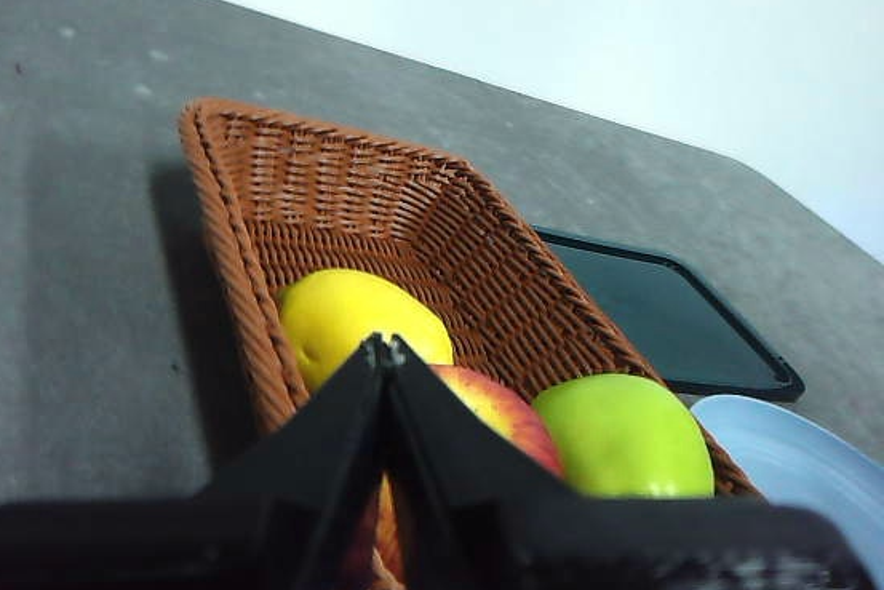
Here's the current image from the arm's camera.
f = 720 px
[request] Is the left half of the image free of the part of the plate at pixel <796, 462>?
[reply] yes
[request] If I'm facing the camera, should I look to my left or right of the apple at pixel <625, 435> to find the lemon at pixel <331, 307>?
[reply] right
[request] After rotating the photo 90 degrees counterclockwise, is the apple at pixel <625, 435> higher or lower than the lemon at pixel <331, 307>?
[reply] higher
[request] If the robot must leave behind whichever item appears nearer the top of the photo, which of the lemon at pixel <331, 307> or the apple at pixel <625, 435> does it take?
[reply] the apple
